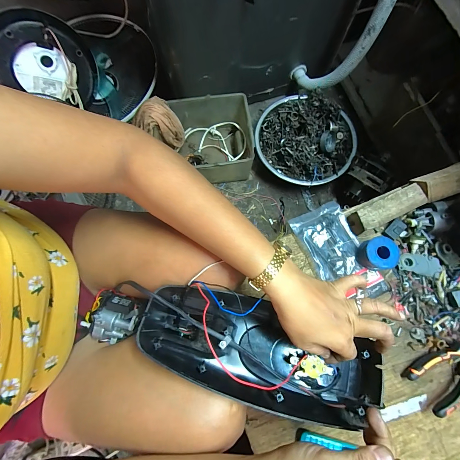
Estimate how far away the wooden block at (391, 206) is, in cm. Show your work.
Opposite edges: (349, 225), (424, 192)
Physical size: about 14.1 cm
Apparent size = sqrt((424 - 349)^2 + (225 - 192)^2) = 82 px
Focal length: about 260 px
Depth = focal length * physical size / apparent size = 260 * 14.1 / 82 = 44.7 cm
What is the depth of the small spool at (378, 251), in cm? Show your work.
Opposite edges: (356, 253), (400, 253)
Physical size: about 7.4 cm
Apparent size = 400 - 356 = 44 px
Depth = focal length * physical size / apparent size = 260 * 7.4 / 44 = 43.7 cm
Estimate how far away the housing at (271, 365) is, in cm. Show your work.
Opposite edges: (144, 311), (381, 402)
Physical size: about 32.5 cm
Apparent size = sqrt((381 - 144)^2 + (402 - 311)^2) = 254 px
Depth = focal length * physical size / apparent size = 260 * 32.5 / 254 = 33.3 cm
